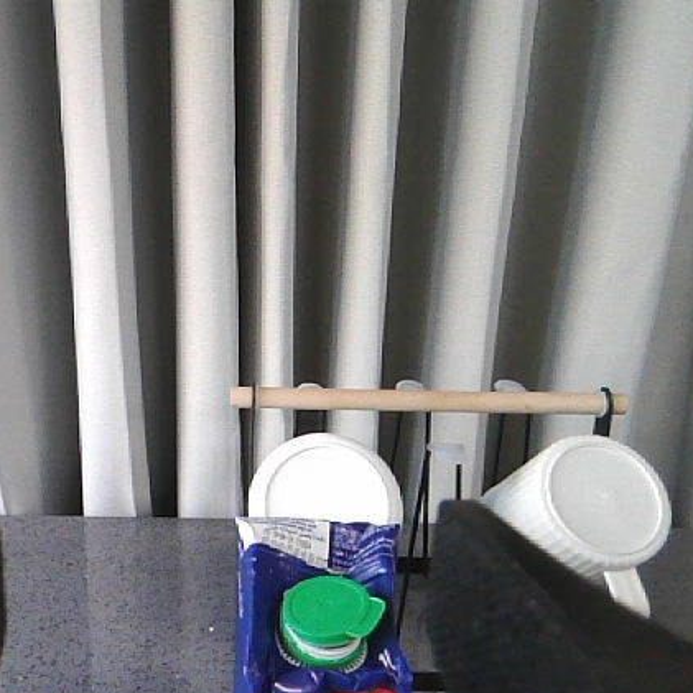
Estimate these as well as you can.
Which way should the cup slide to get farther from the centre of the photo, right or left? right
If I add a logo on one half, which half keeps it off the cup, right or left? left
